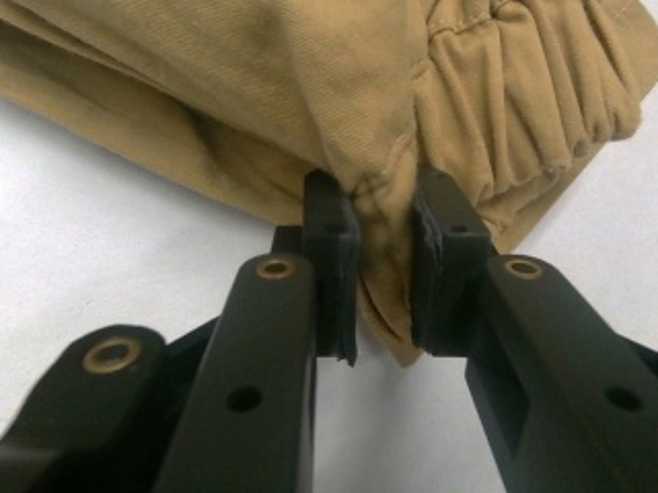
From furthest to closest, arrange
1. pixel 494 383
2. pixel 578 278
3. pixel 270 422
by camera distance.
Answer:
pixel 578 278 → pixel 494 383 → pixel 270 422

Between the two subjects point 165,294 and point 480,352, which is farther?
point 165,294

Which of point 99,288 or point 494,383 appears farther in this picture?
point 99,288

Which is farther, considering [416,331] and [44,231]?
[44,231]

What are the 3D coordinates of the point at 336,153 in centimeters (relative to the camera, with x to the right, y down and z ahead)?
(0.1, -1.5, 7.2)

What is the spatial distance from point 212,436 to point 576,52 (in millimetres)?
104

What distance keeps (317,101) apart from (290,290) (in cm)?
2.9

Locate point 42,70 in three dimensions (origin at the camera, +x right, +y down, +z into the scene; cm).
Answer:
(-6.5, -4.0, 10.3)

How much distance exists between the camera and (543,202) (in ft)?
0.375

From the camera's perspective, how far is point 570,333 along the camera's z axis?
54 millimetres

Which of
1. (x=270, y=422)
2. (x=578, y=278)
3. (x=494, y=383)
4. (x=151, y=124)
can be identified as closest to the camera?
(x=270, y=422)

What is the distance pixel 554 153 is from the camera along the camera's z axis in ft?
0.317

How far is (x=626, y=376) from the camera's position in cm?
4.7

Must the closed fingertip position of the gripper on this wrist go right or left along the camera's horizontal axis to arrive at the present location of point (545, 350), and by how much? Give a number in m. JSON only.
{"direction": "right", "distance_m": 0.017}

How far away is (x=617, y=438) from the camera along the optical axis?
4.1 cm

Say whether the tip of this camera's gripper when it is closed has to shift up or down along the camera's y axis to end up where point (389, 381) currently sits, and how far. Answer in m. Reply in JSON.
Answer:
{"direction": "down", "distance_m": 0.037}

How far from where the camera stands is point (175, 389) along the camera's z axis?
60mm

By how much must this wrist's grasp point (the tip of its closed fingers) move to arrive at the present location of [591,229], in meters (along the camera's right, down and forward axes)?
(0.065, 0.000, 0.015)

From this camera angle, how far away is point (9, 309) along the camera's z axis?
0.102m

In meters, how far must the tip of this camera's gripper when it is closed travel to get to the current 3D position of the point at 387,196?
0.031

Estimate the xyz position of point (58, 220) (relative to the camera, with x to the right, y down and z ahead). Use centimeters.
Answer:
(-6.4, -0.6, 10.7)

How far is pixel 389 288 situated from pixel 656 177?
0.099 meters

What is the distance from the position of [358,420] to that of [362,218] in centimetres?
5.2

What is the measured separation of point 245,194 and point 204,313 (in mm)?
30

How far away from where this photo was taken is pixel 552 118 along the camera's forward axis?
0.095 meters

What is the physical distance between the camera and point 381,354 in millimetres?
109

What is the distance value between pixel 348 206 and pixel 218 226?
47 millimetres
